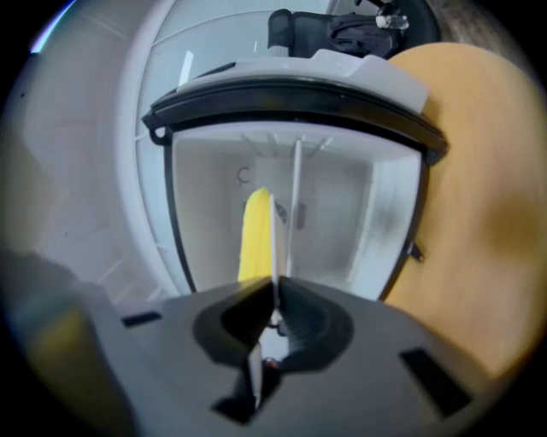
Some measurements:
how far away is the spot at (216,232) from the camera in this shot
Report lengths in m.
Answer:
about 0.312 metres
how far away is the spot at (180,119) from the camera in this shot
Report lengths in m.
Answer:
about 0.120 metres
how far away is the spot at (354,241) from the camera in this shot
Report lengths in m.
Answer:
about 0.339 metres
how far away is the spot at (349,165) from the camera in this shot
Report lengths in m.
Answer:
about 0.315 metres
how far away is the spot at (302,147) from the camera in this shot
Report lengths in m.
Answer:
about 0.204 metres
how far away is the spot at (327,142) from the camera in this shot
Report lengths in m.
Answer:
about 0.169 metres
